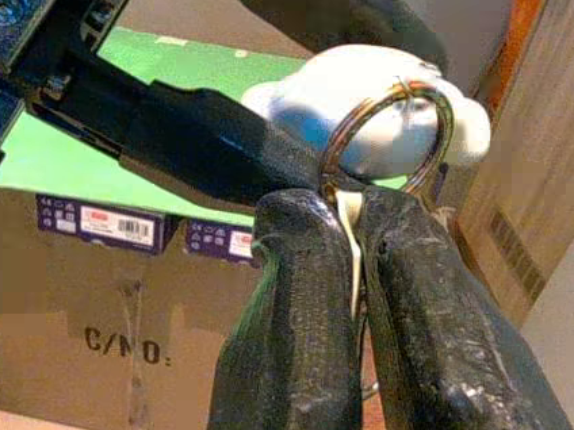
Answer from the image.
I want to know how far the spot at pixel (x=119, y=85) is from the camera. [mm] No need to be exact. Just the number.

105

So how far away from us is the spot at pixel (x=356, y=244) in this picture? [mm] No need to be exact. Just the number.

91

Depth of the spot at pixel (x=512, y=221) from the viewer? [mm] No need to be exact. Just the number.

1084

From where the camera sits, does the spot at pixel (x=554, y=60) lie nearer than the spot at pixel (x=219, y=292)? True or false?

False

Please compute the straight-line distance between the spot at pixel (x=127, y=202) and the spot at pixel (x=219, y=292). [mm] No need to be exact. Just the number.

184

